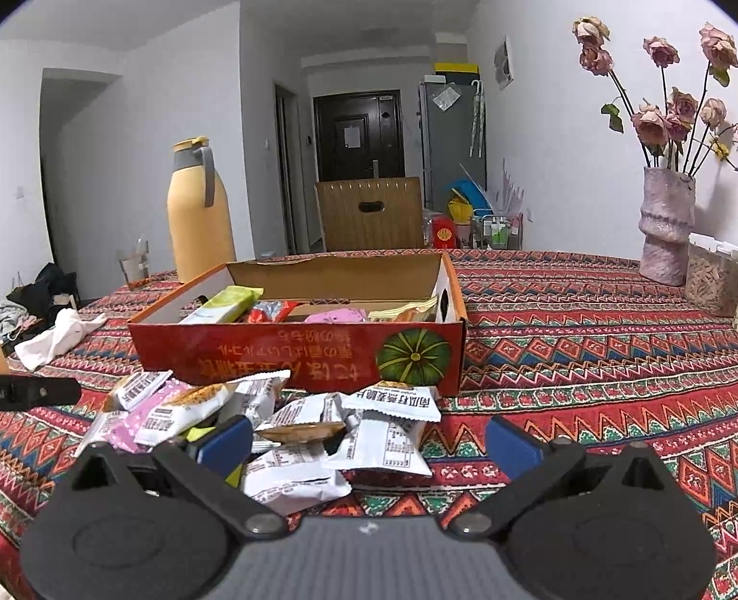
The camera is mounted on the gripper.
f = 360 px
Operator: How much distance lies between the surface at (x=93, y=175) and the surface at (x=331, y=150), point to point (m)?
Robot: That's roughly 3.12m.
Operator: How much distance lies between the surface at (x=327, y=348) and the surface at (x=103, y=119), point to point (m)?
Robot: That's roughly 3.96m.
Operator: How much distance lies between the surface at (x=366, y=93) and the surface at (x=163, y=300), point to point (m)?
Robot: That's roughly 4.88m.
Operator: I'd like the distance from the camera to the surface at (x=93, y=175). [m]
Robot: 2.71m.
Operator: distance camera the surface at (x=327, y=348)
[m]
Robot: Approximately 0.28m.
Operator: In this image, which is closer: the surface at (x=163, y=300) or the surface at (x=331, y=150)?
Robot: The surface at (x=163, y=300) is nearer.
